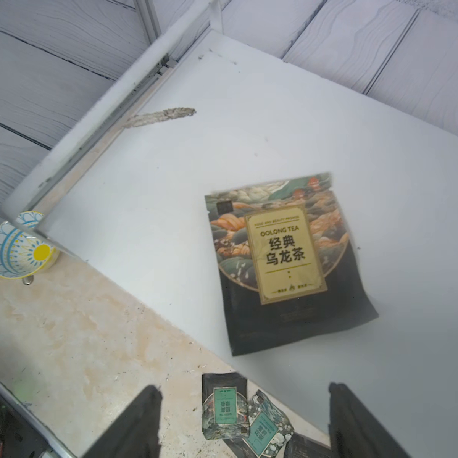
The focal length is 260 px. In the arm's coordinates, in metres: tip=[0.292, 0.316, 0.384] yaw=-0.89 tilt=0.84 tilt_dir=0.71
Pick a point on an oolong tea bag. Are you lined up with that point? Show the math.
Oolong tea bag: pixel (225, 423)
Where the gripper would land if lowered vertically: (250, 379)
Gap right in the image ≈ -0.045 m
Gap up in the image ≈ -0.089 m
Image right, in the arm's axes = (cos(yaw), sin(yaw)) = (cos(-0.89), sin(-0.89)) = (0.629, -0.777)
Image up, in the arm's axes = (-sin(yaw), cos(yaw)) = (0.777, 0.629)
Move = gap right × image right + gap up × image up = -0.045 × (0.629, -0.777) + (-0.089) × (0.777, 0.629) = (-0.097, -0.021) m
Target = tip + move = (0.292, 0.316) + (-0.097, -0.021) = (0.195, 0.295) m
Distance to move = √((-0.097)² + (-0.021)²) = 0.099 m
Lined up (within 0.02 m)? 0.099 ≥ 0.02, so no
